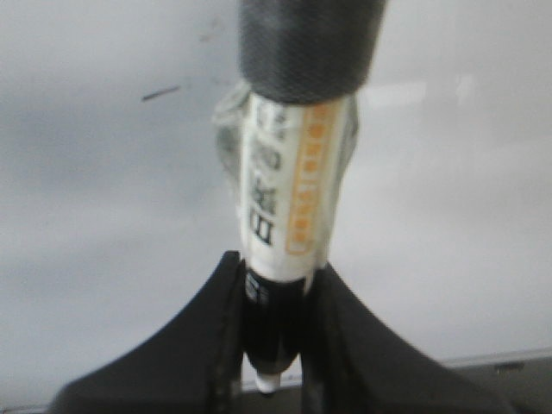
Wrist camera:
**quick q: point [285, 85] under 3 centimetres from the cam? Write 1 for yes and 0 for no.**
0

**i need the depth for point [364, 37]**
6 centimetres

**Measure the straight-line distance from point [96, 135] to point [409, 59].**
9 centimetres

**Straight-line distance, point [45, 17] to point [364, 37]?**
7 centimetres

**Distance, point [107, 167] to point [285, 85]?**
8 centimetres

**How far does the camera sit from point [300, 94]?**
6 centimetres

